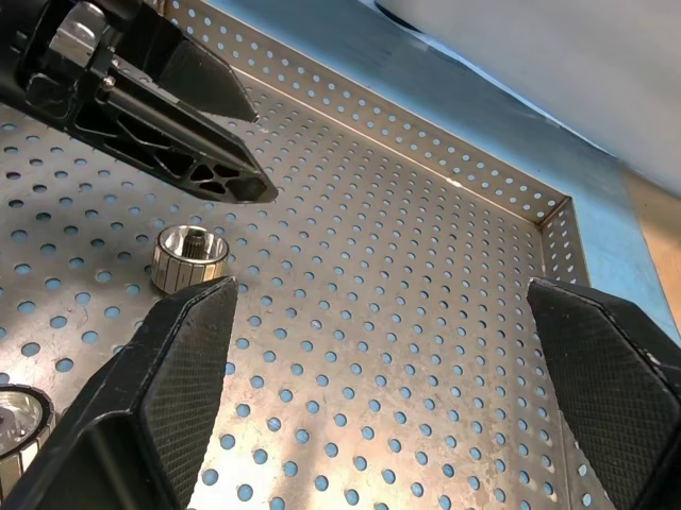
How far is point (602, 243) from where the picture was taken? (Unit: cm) Roughly 41.1cm.
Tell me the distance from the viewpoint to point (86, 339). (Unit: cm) That's 18.0cm.
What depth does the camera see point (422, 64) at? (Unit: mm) It's about 535mm away.
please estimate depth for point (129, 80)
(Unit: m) It's about 0.141m away.
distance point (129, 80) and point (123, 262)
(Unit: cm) I'd say 10.0cm.
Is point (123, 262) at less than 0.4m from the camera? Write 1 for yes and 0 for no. 1
